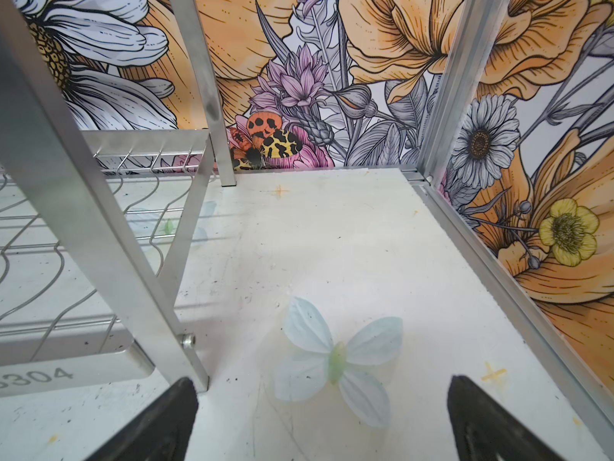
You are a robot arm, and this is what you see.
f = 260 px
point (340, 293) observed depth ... 9.6 inches
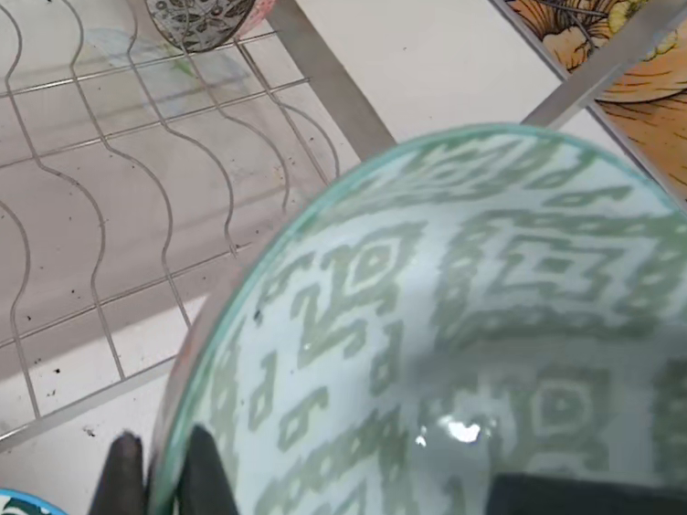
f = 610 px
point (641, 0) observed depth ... 24.5 inches
